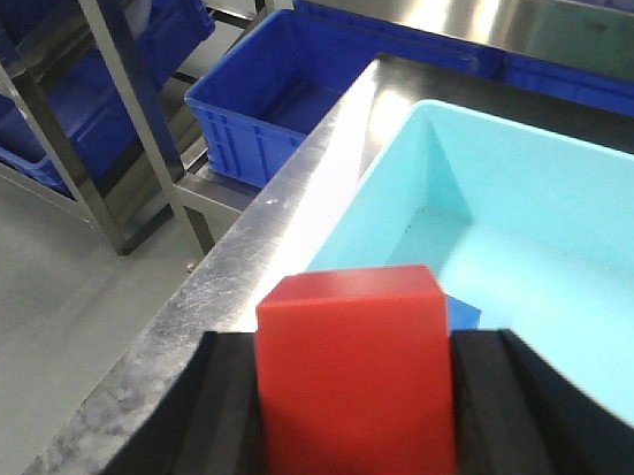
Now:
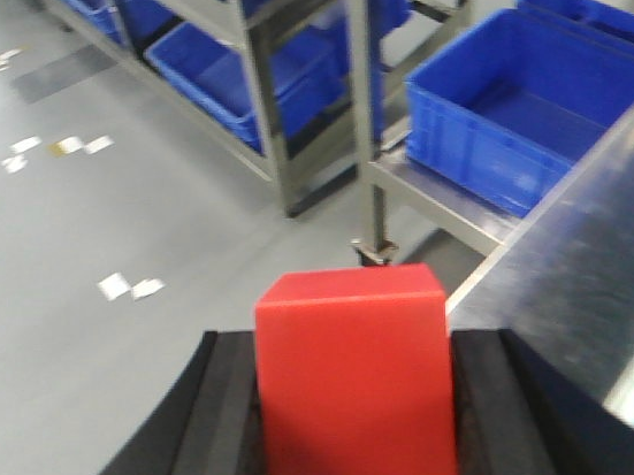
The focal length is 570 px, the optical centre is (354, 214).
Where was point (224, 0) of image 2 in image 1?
out of view
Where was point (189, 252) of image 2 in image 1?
[15, 317]
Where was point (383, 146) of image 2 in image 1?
[187, 165]
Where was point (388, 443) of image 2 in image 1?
moved
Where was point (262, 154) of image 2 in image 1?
[72, 197]
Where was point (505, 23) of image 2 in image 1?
[286, 24]
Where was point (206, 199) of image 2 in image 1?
[27, 255]
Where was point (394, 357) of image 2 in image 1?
moved
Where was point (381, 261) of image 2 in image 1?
hidden
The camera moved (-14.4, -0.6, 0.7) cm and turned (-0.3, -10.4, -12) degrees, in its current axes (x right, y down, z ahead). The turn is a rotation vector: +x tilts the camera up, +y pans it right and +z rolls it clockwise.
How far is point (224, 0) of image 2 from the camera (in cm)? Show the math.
Same point in image 1: out of view, so can't triangulate
Estimated depth: about 111.7 cm
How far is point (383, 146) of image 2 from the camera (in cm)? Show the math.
Same point in image 1: (187, 165)
Lens distortion: small
Without the rotation = (187, 165) rotated by (0.3, 10.4, 12) degrees = (308, 142)
Shift in x = 308 - 383 = -75 px
Pixels from centre = 308 - 354 = -46 px
Depth = (focal length * move right - pixels from centre * move ahead) / shift = (570 * (-14.4) - (-46) * 0.7) / (-75) = (-8208 - (-32.2)) / (-75) = -8175.8 / (-75) = 109.0 cm
